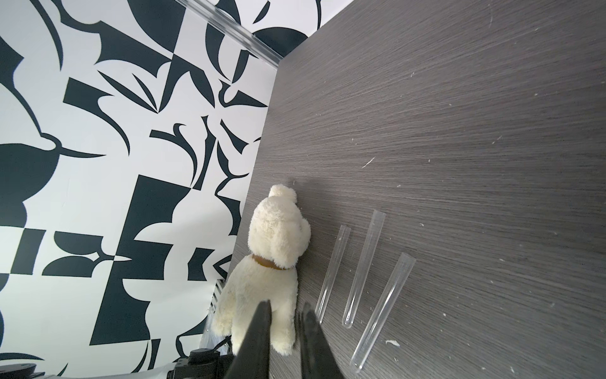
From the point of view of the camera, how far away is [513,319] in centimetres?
17.0

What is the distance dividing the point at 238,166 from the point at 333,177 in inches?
16.40

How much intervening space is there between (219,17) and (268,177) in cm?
45.7

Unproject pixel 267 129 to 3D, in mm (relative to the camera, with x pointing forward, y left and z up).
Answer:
(693, 82, 190)

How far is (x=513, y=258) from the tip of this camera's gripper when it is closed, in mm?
204

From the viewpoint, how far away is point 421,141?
0.871 feet

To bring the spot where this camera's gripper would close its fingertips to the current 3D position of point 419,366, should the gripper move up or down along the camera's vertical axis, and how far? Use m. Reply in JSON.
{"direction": "down", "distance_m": 0.114}

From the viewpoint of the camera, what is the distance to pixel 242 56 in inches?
27.06

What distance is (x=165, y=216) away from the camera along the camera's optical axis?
1.974ft

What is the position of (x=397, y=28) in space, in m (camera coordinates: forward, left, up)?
(0.341, -0.169, 0.245)

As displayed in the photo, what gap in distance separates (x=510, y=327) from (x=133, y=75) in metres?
0.78

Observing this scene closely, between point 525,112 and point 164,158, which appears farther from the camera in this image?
point 164,158

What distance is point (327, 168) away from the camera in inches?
15.80

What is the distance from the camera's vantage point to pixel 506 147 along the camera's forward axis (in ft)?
0.65

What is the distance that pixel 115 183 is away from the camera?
1.749ft

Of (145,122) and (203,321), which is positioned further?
(203,321)

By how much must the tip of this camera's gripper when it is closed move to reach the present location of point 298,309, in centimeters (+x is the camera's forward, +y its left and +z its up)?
(27.9, -1.0, -14.2)

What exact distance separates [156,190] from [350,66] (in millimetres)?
562

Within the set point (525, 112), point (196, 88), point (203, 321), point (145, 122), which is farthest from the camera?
point (203, 321)

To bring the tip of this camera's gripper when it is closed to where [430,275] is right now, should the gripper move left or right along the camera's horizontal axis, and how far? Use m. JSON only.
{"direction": "right", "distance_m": 0.146}

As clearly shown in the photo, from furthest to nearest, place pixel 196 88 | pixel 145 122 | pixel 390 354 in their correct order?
pixel 196 88, pixel 145 122, pixel 390 354

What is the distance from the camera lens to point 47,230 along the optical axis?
473 mm

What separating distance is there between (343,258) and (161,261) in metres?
0.54

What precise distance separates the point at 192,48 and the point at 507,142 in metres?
0.72

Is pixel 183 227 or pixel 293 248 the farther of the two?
pixel 183 227

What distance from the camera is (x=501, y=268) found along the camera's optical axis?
18.3cm

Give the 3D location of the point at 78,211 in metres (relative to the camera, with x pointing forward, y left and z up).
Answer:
(0.499, 0.505, -0.044)
